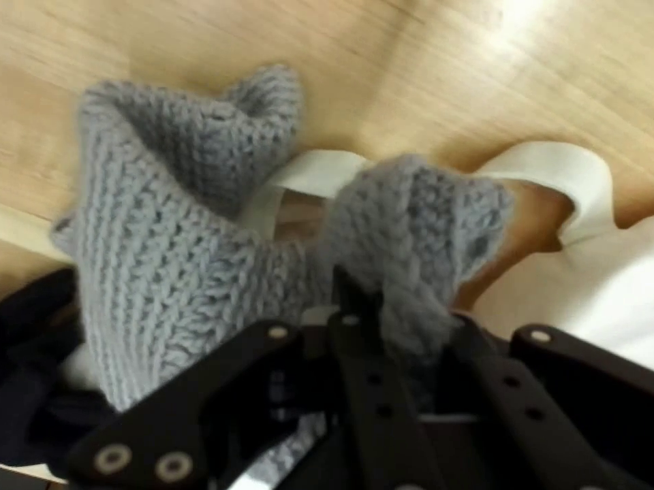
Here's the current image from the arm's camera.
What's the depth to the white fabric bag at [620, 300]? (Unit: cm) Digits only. 22.4
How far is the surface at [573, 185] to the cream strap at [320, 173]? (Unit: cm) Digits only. 10.1
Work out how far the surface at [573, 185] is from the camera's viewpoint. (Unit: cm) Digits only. 20.9
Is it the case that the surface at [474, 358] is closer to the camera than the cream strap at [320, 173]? Yes
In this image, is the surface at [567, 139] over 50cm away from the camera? No
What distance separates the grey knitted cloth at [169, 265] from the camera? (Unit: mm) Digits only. 160
